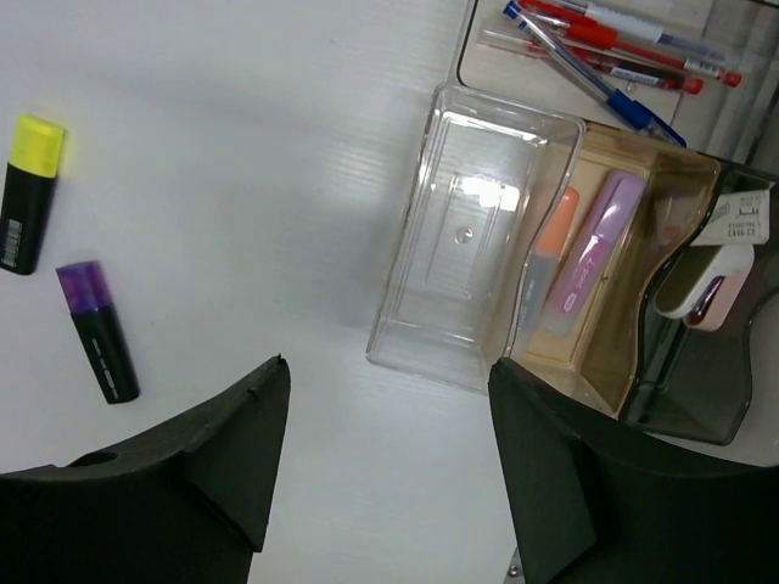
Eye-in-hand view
Q: If a plate must go to the left of both the lilac marker @ (82, 280) and the orange-cap highlighter @ (544, 256) in the image, which one must it go beside, the orange-cap highlighter @ (544, 256) or the lilac marker @ (82, 280)? Answer in JSON.
A: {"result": "the lilac marker"}
Q: Numbering the items starting from the image's right edge, which gets number 1, the orange-cap highlighter @ (544, 256) or the lilac marker @ (82, 280)? Answer in JSON.
A: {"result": "the orange-cap highlighter"}
Q: The pink highlighter @ (617, 200) gets reached by a sideways scan starting at the image centre if the scan goes which way, right or left? Answer in JSON.
A: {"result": "right"}
